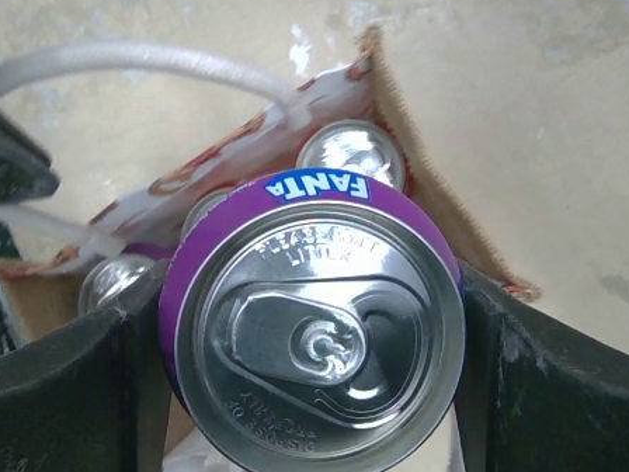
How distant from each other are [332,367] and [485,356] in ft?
0.094

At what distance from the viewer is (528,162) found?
378mm

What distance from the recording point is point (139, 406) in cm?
10.1

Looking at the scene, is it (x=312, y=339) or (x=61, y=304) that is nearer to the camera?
(x=312, y=339)

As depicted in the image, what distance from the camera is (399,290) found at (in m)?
0.107

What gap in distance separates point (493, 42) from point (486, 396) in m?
0.338

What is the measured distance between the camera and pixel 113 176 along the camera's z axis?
41.1cm

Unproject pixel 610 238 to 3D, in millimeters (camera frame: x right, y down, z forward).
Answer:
(201, 1, 372)

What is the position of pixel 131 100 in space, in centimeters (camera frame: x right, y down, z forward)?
(-13.8, -10.2, 41.0)

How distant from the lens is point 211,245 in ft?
0.349

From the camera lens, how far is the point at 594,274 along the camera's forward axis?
373 mm

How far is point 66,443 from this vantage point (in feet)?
0.239

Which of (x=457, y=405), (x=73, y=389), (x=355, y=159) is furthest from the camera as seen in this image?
(x=355, y=159)

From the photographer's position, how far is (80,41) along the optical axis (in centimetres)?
41.5

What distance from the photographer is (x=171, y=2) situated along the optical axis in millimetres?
408

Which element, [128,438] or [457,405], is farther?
[457,405]

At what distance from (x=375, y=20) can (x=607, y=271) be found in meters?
0.238

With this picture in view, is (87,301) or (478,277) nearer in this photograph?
(478,277)

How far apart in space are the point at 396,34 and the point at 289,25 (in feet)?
0.256

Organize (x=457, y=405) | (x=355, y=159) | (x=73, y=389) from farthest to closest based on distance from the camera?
(x=355, y=159) → (x=457, y=405) → (x=73, y=389)

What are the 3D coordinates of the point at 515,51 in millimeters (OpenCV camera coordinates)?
(142, -130, 380)

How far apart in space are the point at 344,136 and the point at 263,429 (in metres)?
0.192

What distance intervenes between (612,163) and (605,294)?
0.293 feet
